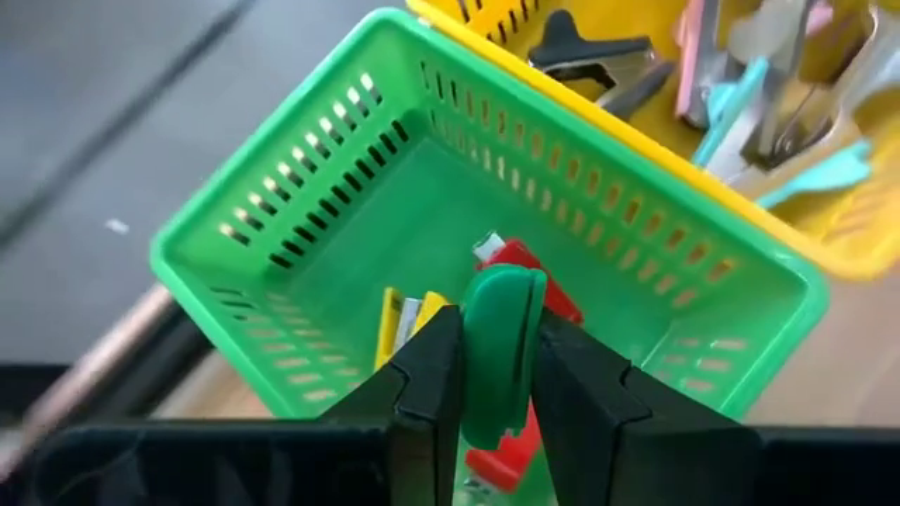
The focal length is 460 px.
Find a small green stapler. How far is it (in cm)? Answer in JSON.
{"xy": [502, 353], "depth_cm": 9.3}
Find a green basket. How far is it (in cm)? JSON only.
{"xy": [281, 267], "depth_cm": 17.6}
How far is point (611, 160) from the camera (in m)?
0.122
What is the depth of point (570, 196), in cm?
15.1
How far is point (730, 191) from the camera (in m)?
0.110
